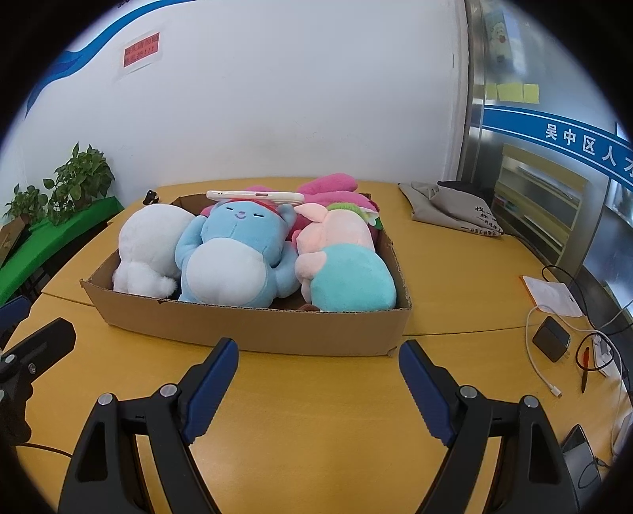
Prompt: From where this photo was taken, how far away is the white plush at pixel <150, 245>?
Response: 0.278 m

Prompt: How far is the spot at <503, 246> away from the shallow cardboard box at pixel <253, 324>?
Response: 0.669 m

